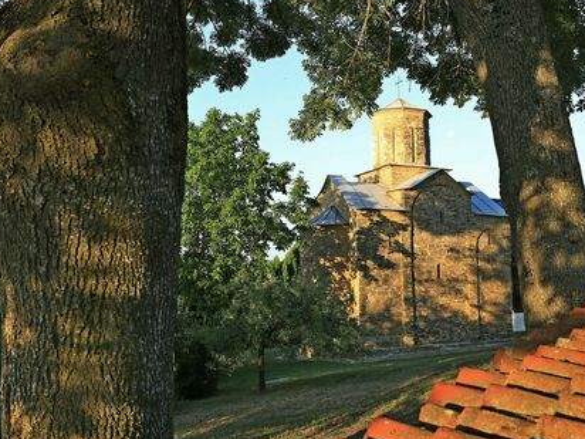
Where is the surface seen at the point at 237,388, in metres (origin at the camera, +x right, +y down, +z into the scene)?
(-1.92, 5.97, 22.24)

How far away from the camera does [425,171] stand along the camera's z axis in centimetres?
3646

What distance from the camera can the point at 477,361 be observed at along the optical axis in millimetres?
14459

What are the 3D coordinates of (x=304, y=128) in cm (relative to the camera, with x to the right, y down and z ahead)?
(19, -145, 986)

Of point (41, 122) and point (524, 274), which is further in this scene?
point (524, 274)

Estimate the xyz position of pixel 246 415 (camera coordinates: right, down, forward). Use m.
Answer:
(-1.08, 4.63, 14.86)

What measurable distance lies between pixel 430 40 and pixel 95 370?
27.7ft

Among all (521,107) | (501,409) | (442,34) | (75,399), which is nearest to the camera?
(501,409)

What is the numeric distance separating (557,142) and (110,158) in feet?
10.3

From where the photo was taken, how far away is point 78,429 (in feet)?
8.61

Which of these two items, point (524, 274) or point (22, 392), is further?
point (524, 274)

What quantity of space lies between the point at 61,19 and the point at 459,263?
33635 mm

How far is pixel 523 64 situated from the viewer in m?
4.39

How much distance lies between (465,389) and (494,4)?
3.26m

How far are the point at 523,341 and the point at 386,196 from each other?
32.3 m

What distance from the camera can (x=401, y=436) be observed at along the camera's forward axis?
5.94 ft

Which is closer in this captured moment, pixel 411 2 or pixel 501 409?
pixel 501 409

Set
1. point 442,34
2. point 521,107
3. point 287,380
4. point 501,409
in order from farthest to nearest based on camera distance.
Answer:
1. point 287,380
2. point 442,34
3. point 521,107
4. point 501,409

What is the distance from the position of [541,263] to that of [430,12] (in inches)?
224

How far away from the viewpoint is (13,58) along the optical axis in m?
2.71

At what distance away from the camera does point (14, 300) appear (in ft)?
9.02

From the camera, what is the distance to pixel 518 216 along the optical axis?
4.46m

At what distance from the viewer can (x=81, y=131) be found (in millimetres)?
2675
